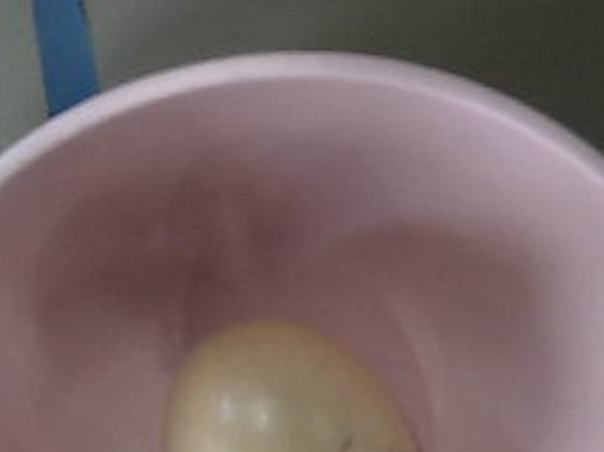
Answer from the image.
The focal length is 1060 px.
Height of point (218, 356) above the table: 1.6 cm
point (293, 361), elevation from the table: 1.8 cm
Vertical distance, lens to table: 19.8 cm
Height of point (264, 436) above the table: 2.4 cm
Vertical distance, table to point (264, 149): 2.5 cm
